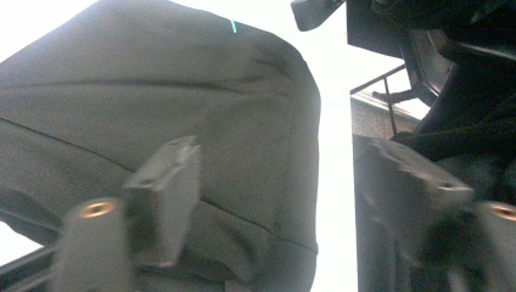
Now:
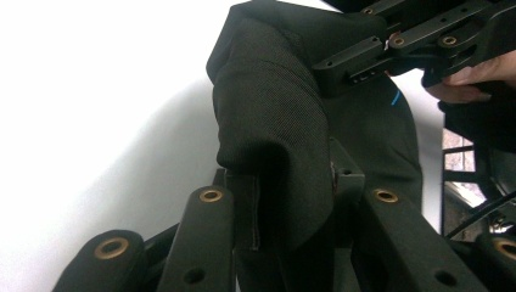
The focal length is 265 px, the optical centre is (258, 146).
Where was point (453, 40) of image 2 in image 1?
out of view
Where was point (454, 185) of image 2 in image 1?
[402, 105]
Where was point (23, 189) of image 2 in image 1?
out of view
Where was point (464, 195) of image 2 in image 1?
[412, 111]
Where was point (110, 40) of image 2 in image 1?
out of view
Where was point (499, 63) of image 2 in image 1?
out of view
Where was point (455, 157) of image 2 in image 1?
[397, 79]
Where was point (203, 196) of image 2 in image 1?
on the gripper
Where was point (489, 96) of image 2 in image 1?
out of view
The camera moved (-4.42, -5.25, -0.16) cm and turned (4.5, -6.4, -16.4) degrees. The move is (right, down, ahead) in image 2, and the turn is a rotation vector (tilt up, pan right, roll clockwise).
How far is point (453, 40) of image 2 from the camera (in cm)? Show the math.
In image 1: out of view, so can't triangulate
Depth ~ 13.0 cm
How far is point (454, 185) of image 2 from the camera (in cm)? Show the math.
In image 1: (402, 105)
Lens distortion: small
Without the rotation = (402, 105) rotated by (-4.5, 6.4, 16.4) degrees = (445, 173)
Shift in y = 173 - 185 = -12 px
Pixels from centre = 173 - 146 = 27 px
Depth = (focal length * move down - pixels from centre * move ahead) / shift = (265 * (-5.25) - 27 * (-0.16)) / (-12) = (-1391.25 - (-4.32)) / (-12) = -1386.93 / (-12) = 115.6 cm
